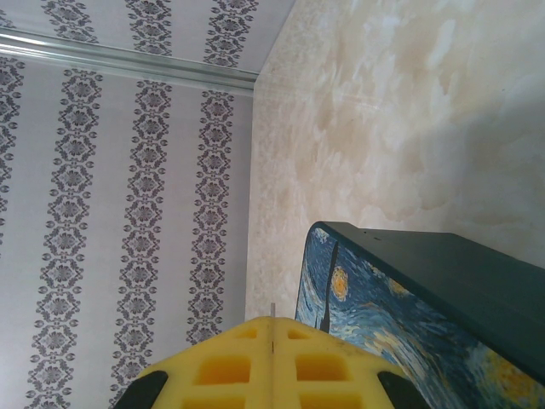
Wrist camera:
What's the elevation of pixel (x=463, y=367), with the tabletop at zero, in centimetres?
Its height is 7.6cm.
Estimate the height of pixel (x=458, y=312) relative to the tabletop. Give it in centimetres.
It's 7.6cm up.
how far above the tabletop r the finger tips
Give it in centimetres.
I'd estimate 10.8cm.
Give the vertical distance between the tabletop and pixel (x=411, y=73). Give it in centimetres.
It's 0.0cm up.
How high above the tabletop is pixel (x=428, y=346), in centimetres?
Its height is 7.6cm.
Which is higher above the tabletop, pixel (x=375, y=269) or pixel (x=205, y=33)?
It's pixel (x=205, y=33).
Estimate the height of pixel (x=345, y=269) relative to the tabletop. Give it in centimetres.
It's 7.6cm up.
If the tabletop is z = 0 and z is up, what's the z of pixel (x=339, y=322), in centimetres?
Its height is 7.6cm.
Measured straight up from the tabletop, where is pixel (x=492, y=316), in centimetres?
It's 7.1cm up.
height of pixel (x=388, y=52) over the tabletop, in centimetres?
It's 0.0cm up.
